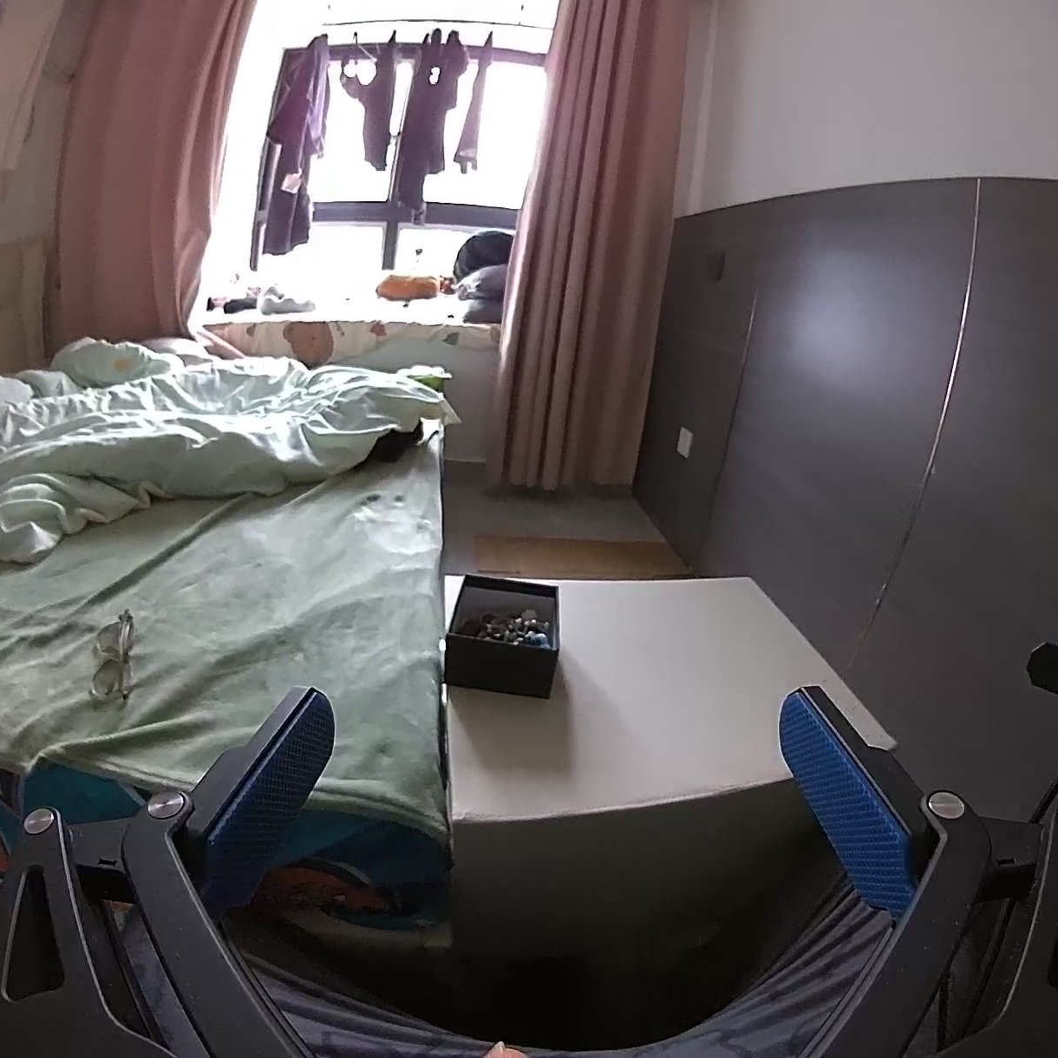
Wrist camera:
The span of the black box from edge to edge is 4.5 in.
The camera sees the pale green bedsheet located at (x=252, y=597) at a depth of 21.6 in.
